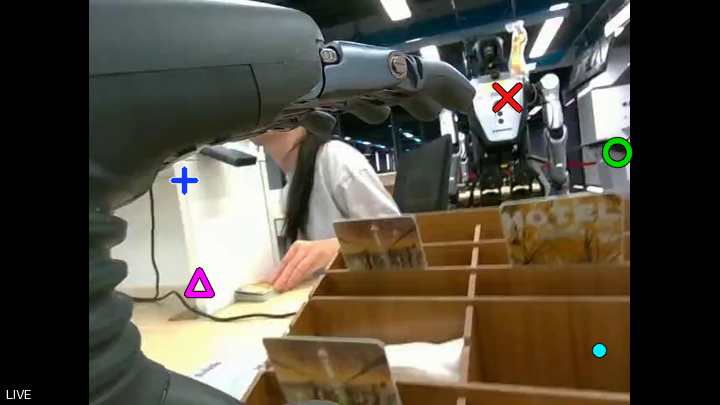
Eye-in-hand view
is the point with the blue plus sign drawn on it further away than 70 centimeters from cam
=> No
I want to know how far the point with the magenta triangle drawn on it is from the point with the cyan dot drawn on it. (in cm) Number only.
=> 47.5
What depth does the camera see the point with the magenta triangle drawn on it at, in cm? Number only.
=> 50.2
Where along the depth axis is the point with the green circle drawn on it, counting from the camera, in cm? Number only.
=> 218.3
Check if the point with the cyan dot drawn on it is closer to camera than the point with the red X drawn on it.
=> Yes
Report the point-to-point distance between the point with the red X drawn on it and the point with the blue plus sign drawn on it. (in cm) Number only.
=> 145.1
